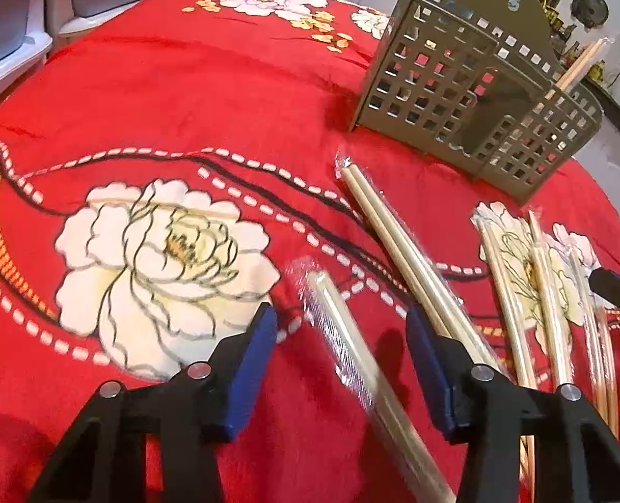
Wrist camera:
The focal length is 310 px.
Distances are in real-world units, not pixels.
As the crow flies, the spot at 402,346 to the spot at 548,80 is 7.8 inches.
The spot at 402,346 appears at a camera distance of 5.0 inches.
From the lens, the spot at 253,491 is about 3.1 inches away.
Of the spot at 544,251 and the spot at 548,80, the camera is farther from the spot at 544,251.
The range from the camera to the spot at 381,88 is 7.4 inches.
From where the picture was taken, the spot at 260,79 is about 8.2 inches away.
